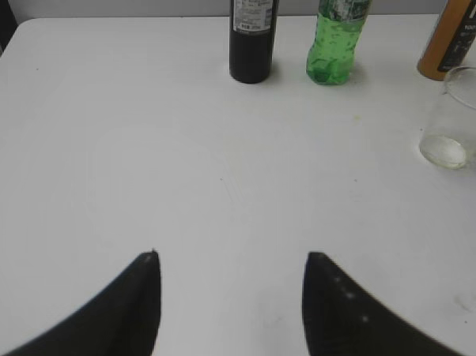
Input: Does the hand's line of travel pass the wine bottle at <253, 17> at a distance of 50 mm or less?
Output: no
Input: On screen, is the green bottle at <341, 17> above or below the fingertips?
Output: above
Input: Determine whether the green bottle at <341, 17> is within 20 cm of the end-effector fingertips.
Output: no
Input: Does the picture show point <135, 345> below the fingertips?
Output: yes
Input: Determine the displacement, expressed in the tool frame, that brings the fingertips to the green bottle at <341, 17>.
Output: right 135 mm, up 81 mm, forward 399 mm
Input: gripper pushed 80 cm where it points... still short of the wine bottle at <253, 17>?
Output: no
